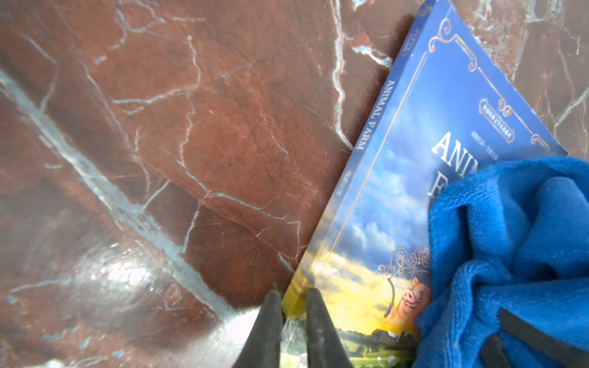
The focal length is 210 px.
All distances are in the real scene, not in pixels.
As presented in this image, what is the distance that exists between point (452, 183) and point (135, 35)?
16.0 cm

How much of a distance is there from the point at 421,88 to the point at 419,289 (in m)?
0.106

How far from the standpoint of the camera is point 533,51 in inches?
5.57

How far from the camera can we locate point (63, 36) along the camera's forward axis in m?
0.065

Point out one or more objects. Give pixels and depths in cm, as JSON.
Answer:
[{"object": "bright blue cloth", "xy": [510, 239], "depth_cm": 12.2}]

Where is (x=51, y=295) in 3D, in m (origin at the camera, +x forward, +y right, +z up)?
(0.072, -0.085, -0.037)

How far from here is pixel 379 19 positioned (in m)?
0.100

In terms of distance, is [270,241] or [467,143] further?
[467,143]

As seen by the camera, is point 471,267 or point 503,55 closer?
point 471,267

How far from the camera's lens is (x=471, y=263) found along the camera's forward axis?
4.48 inches

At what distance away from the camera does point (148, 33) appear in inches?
2.83

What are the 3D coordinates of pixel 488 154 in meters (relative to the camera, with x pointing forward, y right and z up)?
(0.127, 0.121, 0.016)

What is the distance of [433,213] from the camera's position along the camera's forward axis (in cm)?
11.6

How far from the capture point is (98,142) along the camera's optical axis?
7.1 centimetres

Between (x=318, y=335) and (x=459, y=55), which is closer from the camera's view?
(x=318, y=335)

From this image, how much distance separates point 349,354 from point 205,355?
71 mm

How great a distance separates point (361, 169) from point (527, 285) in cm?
10.4

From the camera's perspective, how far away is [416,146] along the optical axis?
0.355 ft
